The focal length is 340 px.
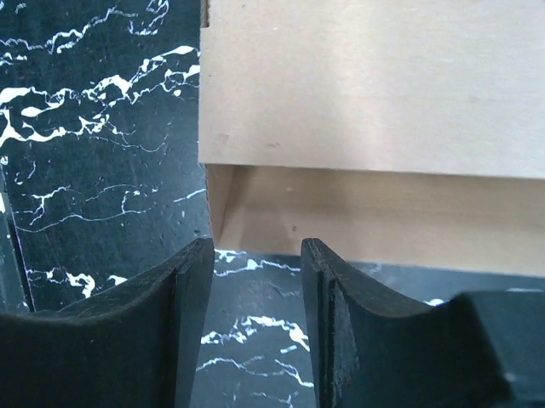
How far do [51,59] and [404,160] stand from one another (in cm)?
23.9

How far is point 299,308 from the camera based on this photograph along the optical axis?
0.22 meters

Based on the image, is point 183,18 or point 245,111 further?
point 183,18

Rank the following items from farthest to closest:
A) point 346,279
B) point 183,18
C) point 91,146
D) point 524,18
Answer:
point 91,146
point 183,18
point 524,18
point 346,279

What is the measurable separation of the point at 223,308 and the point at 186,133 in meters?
0.12

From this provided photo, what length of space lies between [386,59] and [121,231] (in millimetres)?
199

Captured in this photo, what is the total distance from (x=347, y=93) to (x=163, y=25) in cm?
14.2

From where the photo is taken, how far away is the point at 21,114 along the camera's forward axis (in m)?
0.24

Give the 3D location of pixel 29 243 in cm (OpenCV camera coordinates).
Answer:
(-18.3, 2.7, 24.8)

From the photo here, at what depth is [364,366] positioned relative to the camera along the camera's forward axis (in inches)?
2.48

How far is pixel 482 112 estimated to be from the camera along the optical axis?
0.446 ft

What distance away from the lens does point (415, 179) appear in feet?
0.62

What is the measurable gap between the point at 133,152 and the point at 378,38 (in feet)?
0.55

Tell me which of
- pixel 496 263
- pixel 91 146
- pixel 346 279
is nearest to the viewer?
pixel 346 279

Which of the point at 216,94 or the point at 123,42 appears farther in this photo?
the point at 123,42

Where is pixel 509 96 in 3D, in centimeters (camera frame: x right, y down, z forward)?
(9.6, -4.5, 13.4)

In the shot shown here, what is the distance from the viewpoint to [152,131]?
223 millimetres

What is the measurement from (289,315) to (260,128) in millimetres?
132

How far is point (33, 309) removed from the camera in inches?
10.04

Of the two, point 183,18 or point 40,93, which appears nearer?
point 183,18

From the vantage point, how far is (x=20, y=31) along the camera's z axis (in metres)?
0.23

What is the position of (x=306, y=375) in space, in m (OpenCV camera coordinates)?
(0.023, 0.115, 0.228)

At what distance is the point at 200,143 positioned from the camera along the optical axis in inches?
6.15
